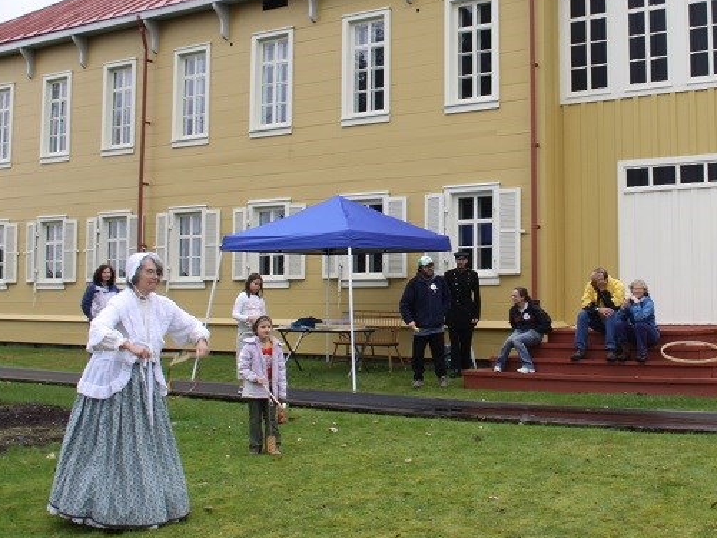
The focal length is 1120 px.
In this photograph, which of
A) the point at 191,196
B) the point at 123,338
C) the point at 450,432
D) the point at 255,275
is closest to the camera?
the point at 123,338

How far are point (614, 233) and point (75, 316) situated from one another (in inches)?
473

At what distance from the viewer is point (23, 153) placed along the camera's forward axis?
24.9 m

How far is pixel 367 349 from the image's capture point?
61.1 ft

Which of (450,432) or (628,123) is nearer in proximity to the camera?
(450,432)

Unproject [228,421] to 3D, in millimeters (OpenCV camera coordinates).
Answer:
(-1305, 1539, 11701)

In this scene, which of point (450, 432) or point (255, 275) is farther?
point (255, 275)

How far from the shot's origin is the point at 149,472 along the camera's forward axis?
7136mm

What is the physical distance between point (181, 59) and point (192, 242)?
3.54 m

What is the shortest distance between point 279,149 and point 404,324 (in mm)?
4523

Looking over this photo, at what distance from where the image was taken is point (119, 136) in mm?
23067

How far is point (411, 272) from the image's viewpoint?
708 inches

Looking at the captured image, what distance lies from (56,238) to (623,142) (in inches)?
515

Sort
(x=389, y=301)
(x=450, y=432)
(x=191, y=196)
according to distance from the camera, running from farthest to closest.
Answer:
(x=191, y=196) > (x=389, y=301) > (x=450, y=432)

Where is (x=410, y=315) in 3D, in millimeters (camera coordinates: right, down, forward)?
(690, 614, 14952)

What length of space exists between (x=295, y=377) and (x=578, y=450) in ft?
24.6

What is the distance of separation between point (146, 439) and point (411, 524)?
1.71 metres

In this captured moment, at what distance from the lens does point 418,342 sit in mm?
14896

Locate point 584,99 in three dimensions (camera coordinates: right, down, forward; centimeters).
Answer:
(338, -254, 1645)

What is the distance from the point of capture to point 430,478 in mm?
8291

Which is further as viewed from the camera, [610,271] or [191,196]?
[191,196]

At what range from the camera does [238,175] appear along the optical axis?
2055 centimetres

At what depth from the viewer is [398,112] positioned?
59.7ft
